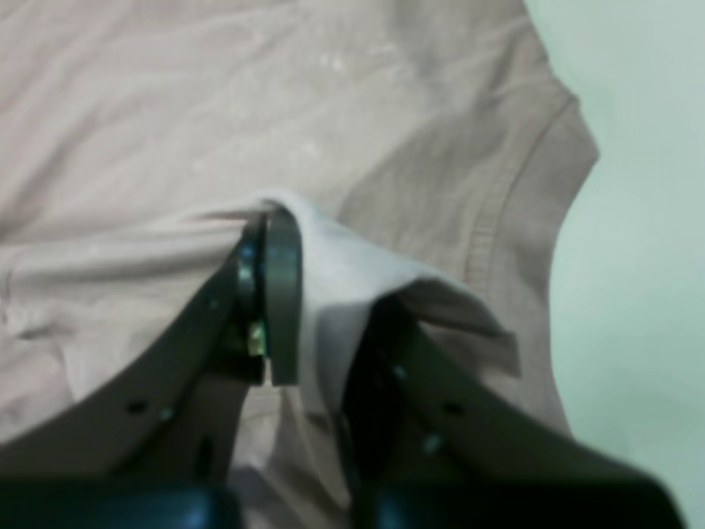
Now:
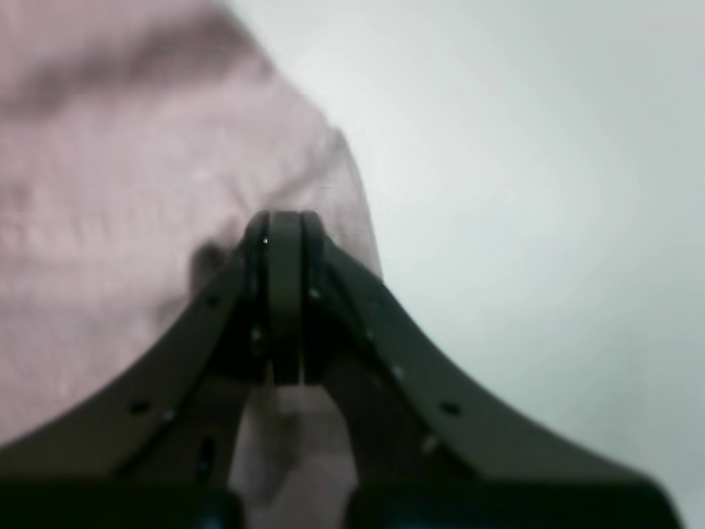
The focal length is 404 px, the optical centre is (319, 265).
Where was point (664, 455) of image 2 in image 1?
[656, 401]
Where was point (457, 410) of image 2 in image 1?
on the gripper
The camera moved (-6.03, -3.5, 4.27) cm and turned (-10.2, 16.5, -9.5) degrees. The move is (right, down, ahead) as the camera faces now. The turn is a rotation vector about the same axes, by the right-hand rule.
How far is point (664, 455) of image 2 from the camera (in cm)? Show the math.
Match in image 1: (656, 401)
Lens distortion: small
Corrected for the turn = (656, 401) rotated by (10.2, -16.5, 9.5) degrees = (468, 344)
Shift in x = 468 − 664 = -196 px
Pixels from centre = 468 − 319 = 149 px
Depth = (focal length × move right − pixels from centre × move ahead) / shift = (404 × (-6.03) − 149 × 4.27) / (-196) = (-2436.12 − 636.23) / (-196) = -3072.35 / (-196) = 15.7 cm
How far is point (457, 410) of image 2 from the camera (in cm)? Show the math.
Match in image 1: it moves with the camera, so can't triangulate
Depth by eye ≈ 5.8 cm
